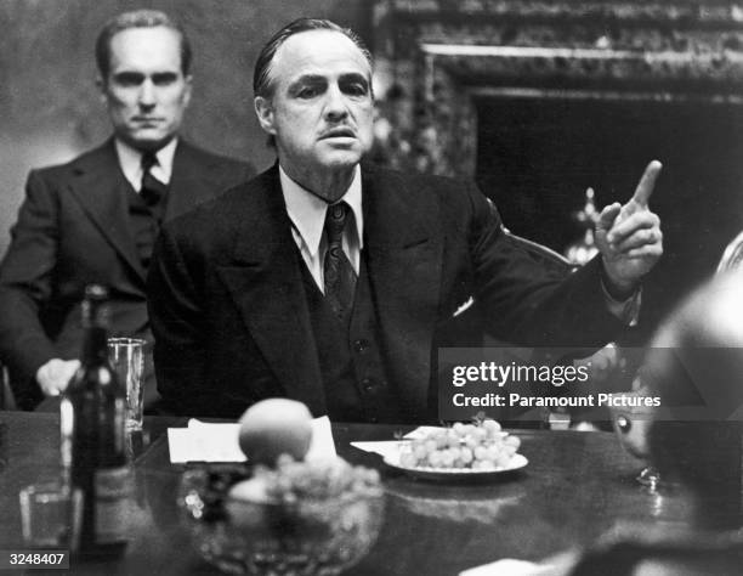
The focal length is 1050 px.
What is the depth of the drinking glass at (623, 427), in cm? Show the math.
Endpoints: (634, 392), (651, 493)
Physical span ≈ 14.9 cm
Span in pixels = √((651 - 634)² + (493 - 392)²) = 102 px
Distance = focal length × physical span / span in pixels = 1050 × 14.9 / 102 = 153.4 cm
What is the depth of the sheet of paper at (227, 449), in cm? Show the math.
Endpoints: (167, 441), (332, 436)
Physical span ≈ 27.0 cm
Span in pixels = √((332 - 167)² + (441 - 436)²) = 165 px
Distance = focal length × physical span / span in pixels = 1050 × 27.0 / 165 = 171.8 cm
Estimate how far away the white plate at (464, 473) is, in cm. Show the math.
Endpoints: (384, 463), (529, 462)
Physical span ≈ 20.5 cm
Span in pixels = √((529 - 384)² + (463 - 462)²) = 145 px
Distance = focal length × physical span / span in pixels = 1050 × 20.5 / 145 = 148.4 cm
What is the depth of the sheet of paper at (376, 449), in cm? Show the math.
Endpoints: (349, 444), (408, 442)
Physical span ≈ 9.6 cm
Span in pixels = √((408 - 349)² + (444 - 442)²) = 59 px
Distance = focal length × physical span / span in pixels = 1050 × 9.6 / 59 = 170.8 cm
